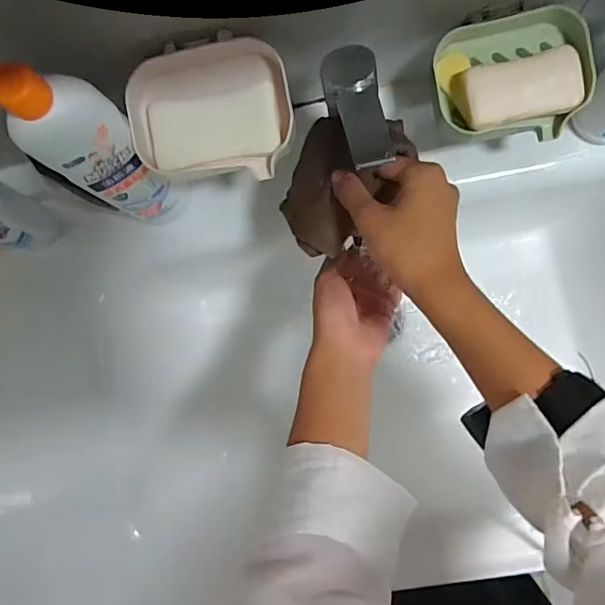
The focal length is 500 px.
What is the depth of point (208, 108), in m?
0.396
